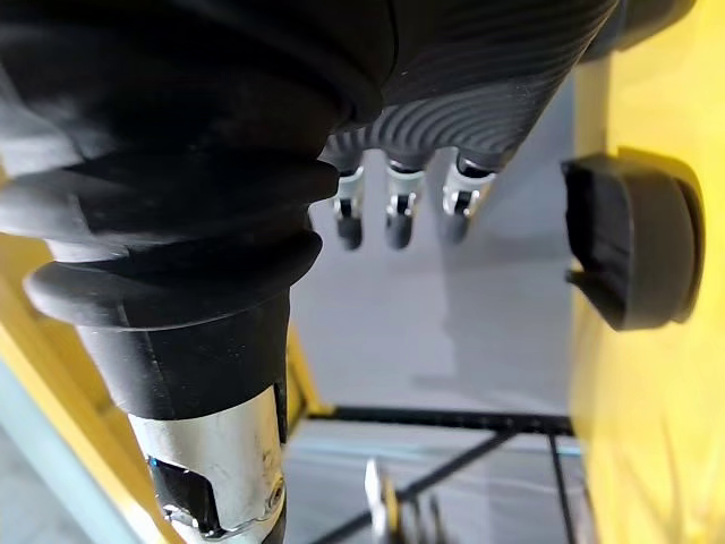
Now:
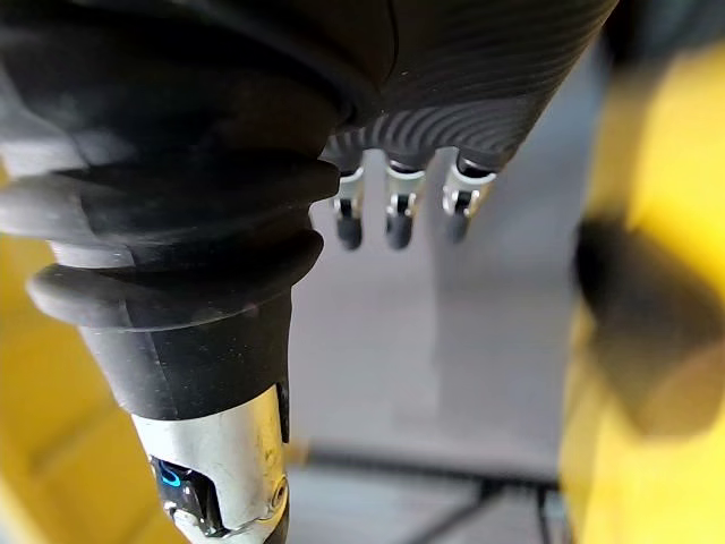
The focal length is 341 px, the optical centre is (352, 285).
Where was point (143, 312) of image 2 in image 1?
on the gripper
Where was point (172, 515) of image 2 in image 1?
on the gripper
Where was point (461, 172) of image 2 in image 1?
on the gripper
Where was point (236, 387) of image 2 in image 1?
on the gripper
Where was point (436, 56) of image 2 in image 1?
on the gripper
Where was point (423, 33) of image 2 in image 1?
on the gripper
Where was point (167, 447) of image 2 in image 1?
on the gripper
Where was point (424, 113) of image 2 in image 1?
on the gripper
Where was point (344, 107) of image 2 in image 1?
on the gripper
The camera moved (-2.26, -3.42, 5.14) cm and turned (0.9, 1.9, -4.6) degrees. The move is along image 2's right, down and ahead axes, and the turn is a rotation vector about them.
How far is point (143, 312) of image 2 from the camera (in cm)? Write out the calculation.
Match in image 1: it moves with the camera, so can't triangulate
Depth ≈ 6.2 cm
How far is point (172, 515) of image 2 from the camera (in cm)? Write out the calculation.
Match in image 1: it moves with the camera, so can't triangulate
Depth ≈ 9.5 cm
